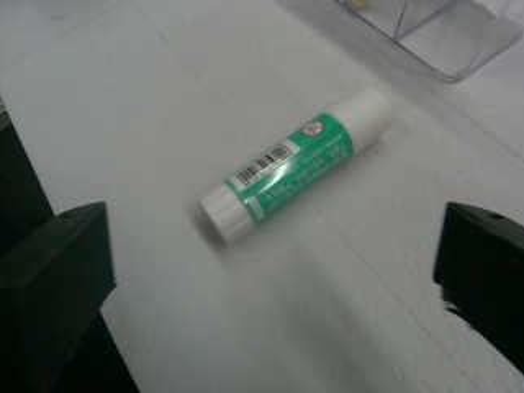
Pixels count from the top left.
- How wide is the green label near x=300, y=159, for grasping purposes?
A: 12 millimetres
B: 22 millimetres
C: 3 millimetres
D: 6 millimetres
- B: 22 millimetres
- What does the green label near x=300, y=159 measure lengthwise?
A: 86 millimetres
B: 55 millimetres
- B: 55 millimetres
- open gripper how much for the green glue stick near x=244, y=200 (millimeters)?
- 23 millimetres
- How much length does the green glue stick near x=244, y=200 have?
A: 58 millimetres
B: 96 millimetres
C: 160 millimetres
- B: 96 millimetres
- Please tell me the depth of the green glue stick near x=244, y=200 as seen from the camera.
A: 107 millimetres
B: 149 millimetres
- B: 149 millimetres
